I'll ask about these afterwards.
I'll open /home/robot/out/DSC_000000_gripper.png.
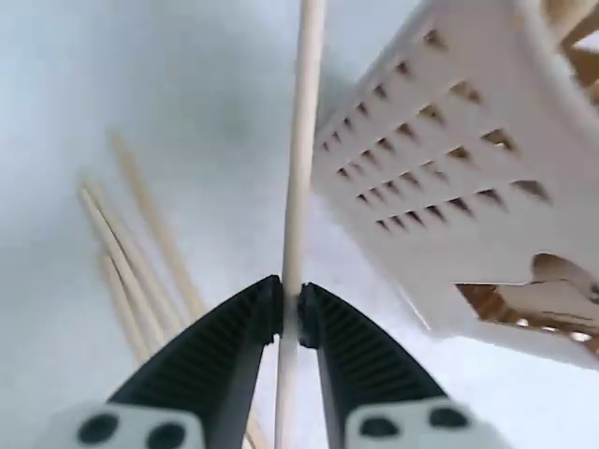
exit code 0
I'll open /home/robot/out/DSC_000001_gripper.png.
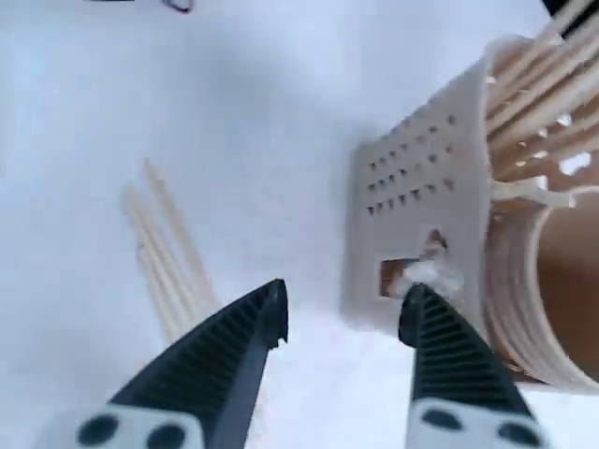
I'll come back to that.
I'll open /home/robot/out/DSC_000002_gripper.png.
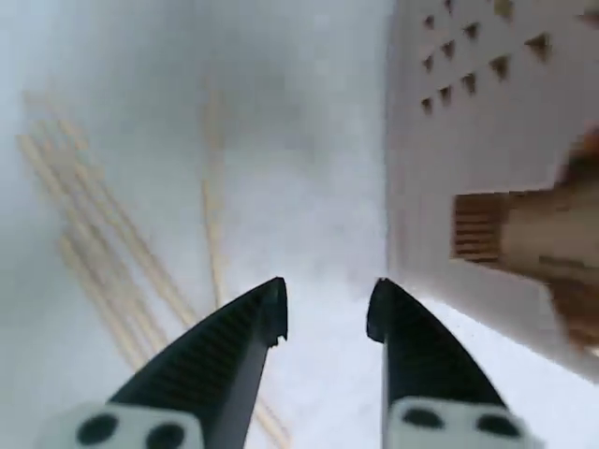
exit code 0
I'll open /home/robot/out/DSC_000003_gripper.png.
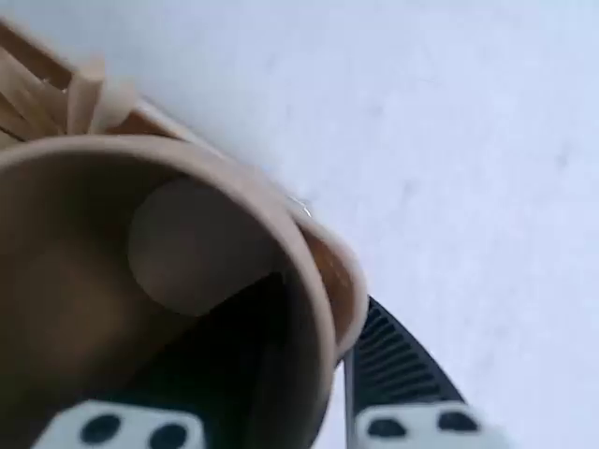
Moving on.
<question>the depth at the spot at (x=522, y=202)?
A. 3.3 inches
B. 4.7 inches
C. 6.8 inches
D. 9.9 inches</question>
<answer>D</answer>
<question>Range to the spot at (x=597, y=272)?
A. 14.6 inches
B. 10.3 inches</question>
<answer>B</answer>
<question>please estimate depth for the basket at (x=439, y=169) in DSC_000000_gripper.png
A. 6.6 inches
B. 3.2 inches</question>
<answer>A</answer>
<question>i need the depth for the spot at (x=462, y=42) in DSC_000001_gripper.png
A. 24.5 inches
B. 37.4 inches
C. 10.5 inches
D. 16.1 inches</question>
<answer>D</answer>
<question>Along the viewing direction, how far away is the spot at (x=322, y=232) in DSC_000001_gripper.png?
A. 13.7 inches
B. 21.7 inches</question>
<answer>A</answer>
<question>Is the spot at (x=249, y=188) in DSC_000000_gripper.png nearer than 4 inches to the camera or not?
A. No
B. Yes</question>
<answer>A</answer>
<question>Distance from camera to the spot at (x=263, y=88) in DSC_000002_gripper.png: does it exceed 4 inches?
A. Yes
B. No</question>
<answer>A</answer>
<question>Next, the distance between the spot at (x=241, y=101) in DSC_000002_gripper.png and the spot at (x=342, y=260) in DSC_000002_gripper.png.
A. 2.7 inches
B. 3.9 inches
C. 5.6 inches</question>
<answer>B</answer>
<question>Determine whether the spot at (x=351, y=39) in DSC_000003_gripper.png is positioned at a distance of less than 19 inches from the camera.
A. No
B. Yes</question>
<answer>B</answer>
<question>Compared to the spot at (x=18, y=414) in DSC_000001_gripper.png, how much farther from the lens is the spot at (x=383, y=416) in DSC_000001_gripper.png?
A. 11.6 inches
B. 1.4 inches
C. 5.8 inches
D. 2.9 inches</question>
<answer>D</answer>
